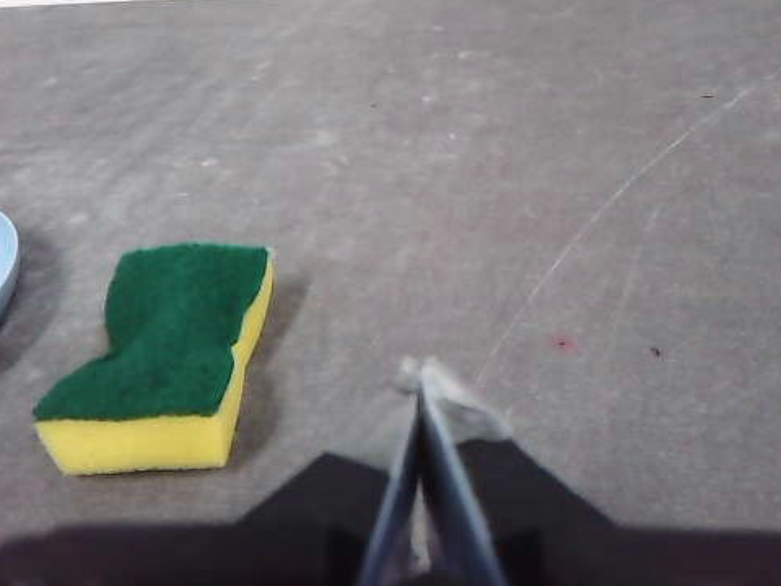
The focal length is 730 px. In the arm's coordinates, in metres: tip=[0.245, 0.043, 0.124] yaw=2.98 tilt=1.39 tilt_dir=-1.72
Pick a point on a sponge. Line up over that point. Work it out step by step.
Sponge: pixel (168, 354)
Spot straight below the gripper: below the picture
Offset right in the picture ≈ -0.100 m
Offset up in the picture ≈ 0.114 m
Picture right, in the arm's axes = (cos(yaw), sin(yaw)) = (cos(2.98), sin(2.98)) = (-0.987, 0.161)
Picture up, in the arm's axes = (-sin(yaw), cos(yaw)) = (-0.161, -0.987)
Move = offset right × picture right + offset up × picture up = -0.100 × (-0.987, 0.161) + 0.114 × (-0.161, -0.987) = (0.080, -0.129) m
Goal = tip + move = (0.245, 0.043) + (0.080, -0.129) = (0.325, -0.086) m
Length of the move = √(0.080² + (-0.129)²) = 0.152 m
Lined up before moving (within 0.02 m)? 0.152 ≥ 0.02, so no
